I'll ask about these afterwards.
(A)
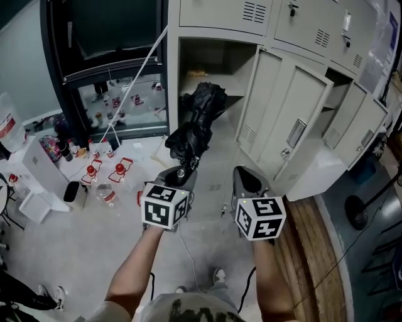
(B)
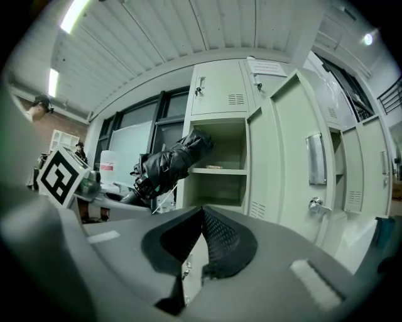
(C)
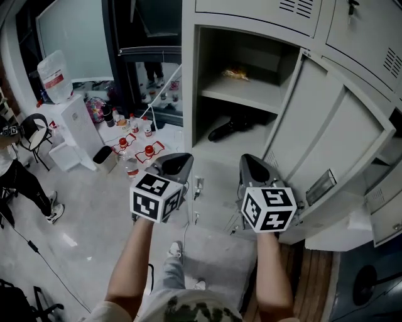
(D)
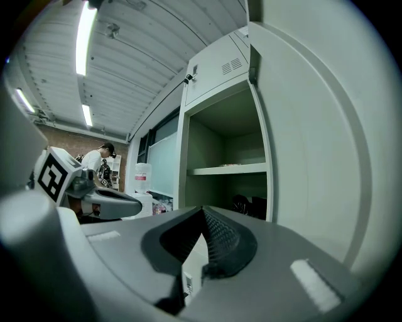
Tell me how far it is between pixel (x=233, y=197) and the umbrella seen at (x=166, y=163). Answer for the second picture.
25.0 inches

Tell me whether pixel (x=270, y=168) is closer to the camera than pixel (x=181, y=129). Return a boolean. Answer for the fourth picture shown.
true

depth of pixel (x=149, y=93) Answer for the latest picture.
67.5 inches

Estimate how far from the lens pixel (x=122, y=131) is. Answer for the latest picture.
125.9 inches

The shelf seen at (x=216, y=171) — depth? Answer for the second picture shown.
15.6 inches

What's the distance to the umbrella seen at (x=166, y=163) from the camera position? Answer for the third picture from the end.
6.7 inches

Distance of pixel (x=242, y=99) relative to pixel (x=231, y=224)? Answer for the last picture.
12.4 inches

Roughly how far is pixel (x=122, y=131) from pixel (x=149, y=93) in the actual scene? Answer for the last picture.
104.0 inches

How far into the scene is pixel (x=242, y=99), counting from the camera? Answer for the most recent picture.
9.8 inches

